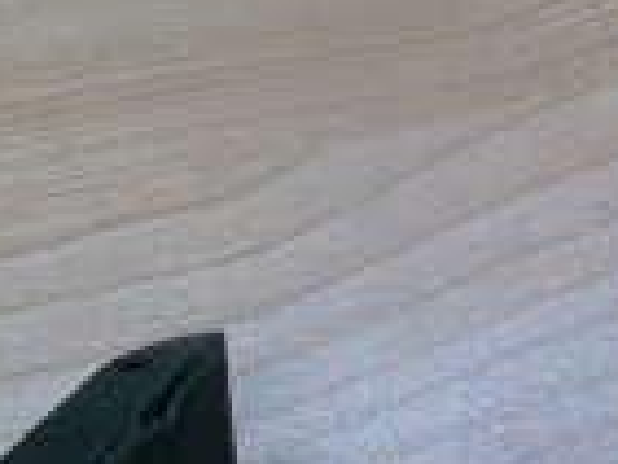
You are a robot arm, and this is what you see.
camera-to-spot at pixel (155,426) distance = 79mm
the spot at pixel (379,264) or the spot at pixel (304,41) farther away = The spot at pixel (304,41)
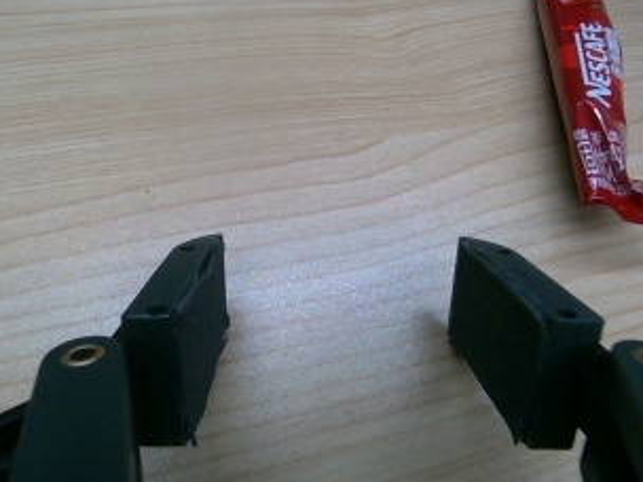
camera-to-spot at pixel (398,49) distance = 165mm
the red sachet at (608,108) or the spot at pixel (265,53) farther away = The spot at pixel (265,53)
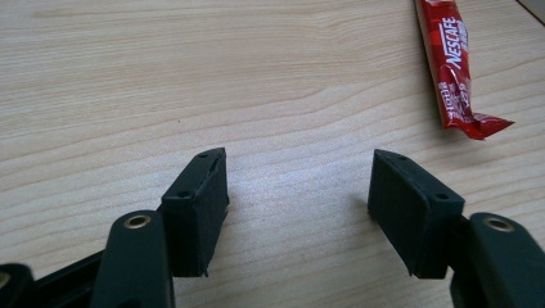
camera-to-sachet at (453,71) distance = 131mm
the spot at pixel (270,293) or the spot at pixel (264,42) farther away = The spot at pixel (264,42)
